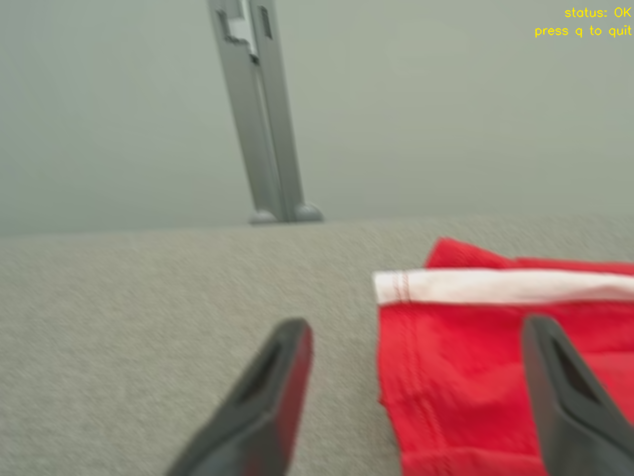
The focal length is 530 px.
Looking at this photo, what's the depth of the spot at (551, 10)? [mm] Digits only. 591
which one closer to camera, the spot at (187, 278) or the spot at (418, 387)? spot at (418, 387)
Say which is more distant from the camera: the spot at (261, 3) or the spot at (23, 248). spot at (261, 3)
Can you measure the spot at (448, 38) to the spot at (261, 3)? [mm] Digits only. 218
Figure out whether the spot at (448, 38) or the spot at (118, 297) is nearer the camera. spot at (118, 297)
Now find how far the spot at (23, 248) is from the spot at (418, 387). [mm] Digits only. 364
